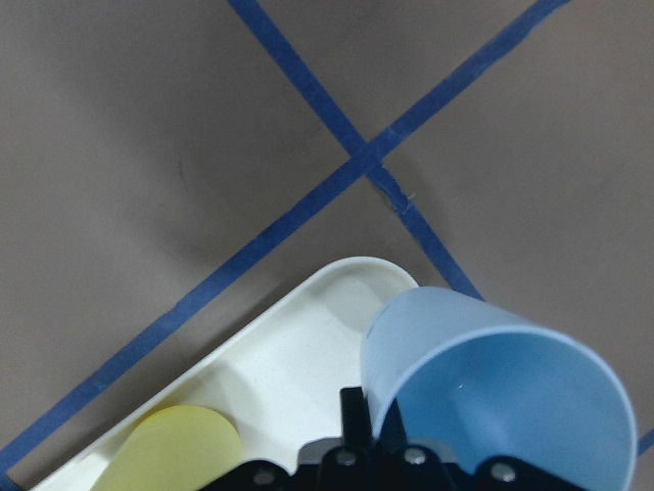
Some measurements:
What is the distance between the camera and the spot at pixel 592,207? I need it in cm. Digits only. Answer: 26.8
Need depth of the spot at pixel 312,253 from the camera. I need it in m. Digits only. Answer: 0.252
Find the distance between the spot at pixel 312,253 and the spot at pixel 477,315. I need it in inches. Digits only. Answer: 4.0
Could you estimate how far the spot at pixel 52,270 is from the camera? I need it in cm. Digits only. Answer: 23.5
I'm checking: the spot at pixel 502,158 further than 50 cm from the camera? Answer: no
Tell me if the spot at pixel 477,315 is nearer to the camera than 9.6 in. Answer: yes
